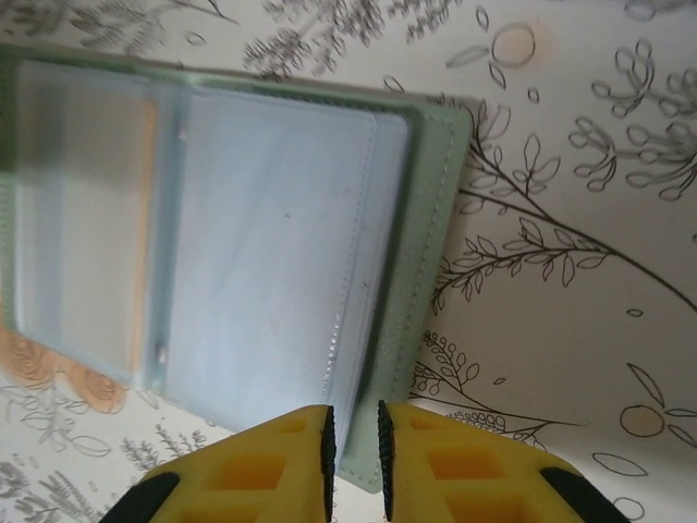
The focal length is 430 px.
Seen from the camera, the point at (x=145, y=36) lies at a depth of 0.126 meters.
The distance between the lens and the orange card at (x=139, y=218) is 0.134 meters.
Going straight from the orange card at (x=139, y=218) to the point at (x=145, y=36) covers 0.055 meters.
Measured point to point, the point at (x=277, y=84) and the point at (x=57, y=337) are 0.117 meters apart.
